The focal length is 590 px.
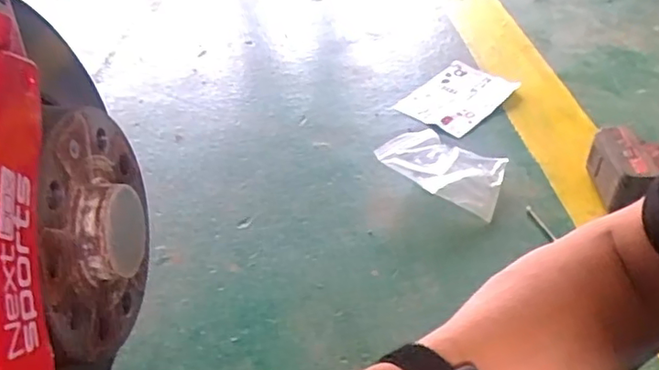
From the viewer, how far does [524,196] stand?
811 mm

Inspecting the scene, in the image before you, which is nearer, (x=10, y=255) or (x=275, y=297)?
(x=10, y=255)

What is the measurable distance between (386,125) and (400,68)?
6.61 inches

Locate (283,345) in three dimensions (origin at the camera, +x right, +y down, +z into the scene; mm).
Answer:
(-51, 180, 660)

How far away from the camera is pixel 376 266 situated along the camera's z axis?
73.2 cm

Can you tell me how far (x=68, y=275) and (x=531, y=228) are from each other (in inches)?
23.89

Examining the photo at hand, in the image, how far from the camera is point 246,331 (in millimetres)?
677

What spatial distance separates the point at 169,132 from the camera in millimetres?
973

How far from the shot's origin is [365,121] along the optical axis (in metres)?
0.958

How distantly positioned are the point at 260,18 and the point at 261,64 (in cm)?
20.4

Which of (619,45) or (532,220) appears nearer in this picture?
(532,220)

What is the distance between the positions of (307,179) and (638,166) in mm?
443

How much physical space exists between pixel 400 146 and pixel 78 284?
0.576m

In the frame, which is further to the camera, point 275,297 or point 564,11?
point 564,11

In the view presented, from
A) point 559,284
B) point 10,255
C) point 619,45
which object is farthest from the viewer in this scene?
point 619,45

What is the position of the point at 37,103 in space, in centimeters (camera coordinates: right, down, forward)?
(-12.5, -3.5, 25.4)

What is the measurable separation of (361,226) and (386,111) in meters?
0.268

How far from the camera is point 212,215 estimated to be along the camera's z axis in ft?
2.700

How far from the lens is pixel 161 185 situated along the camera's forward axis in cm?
86.7

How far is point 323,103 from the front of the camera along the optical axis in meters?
0.999

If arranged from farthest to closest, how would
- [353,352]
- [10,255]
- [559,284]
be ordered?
[353,352], [559,284], [10,255]

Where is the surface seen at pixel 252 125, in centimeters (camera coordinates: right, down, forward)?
(-12.6, -9.7, 96.6)

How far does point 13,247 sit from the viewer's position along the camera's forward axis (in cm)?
22.7
